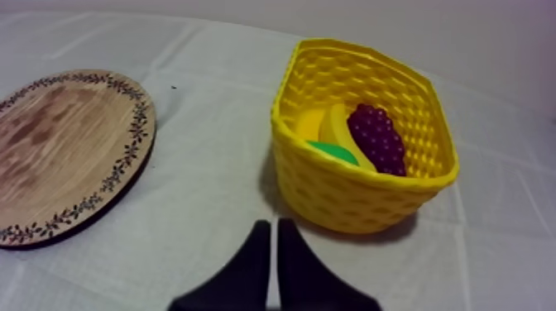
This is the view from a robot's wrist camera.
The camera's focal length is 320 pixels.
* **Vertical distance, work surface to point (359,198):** 3 in
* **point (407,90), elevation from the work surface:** 3 in
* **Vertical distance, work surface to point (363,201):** 3 in
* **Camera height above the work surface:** 11 in
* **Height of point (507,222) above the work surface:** 0 in
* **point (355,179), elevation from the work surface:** 4 in
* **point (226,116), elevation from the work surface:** 0 in
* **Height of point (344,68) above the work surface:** 3 in
